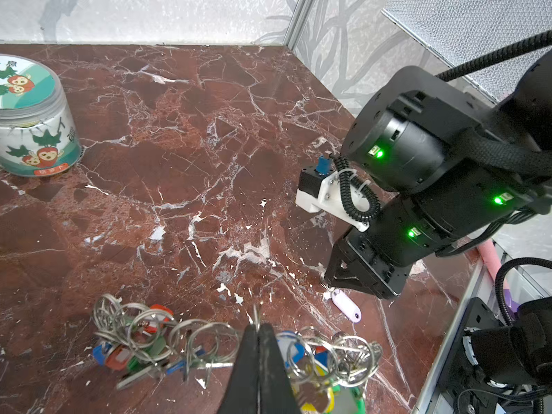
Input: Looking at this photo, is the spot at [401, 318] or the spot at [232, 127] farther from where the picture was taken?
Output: spot at [232, 127]
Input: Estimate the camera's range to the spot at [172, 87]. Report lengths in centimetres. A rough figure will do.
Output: 42
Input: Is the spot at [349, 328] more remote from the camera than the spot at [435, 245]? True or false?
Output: true
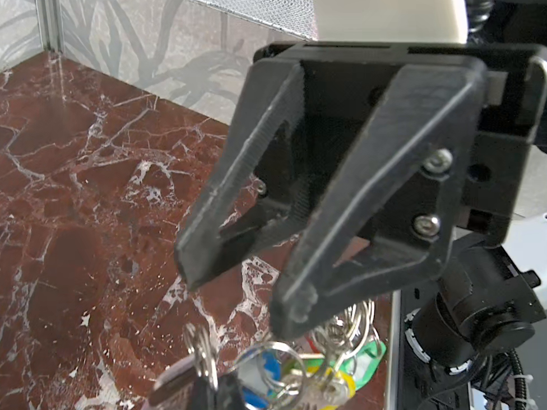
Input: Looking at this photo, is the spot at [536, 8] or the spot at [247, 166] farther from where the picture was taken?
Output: spot at [536, 8]
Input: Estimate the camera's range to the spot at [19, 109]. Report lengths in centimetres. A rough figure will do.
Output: 54
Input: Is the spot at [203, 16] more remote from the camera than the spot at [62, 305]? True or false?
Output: true
